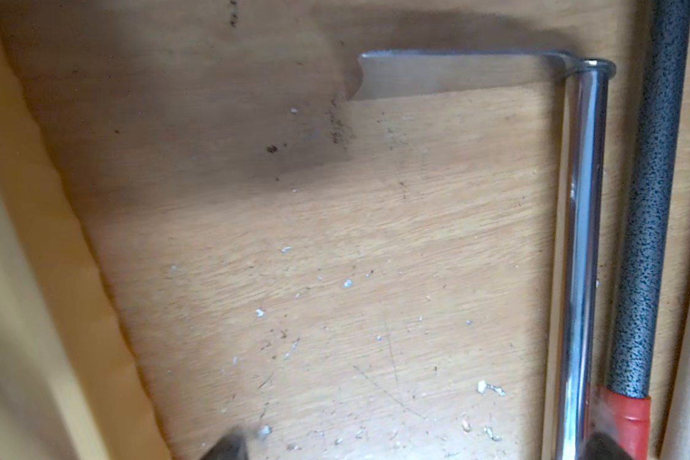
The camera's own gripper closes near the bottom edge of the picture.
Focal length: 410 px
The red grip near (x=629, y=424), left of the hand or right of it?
Right.
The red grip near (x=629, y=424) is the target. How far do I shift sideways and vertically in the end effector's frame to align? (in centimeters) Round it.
Right 12 cm, down 10 cm.
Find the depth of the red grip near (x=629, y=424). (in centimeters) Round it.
About 21 cm.
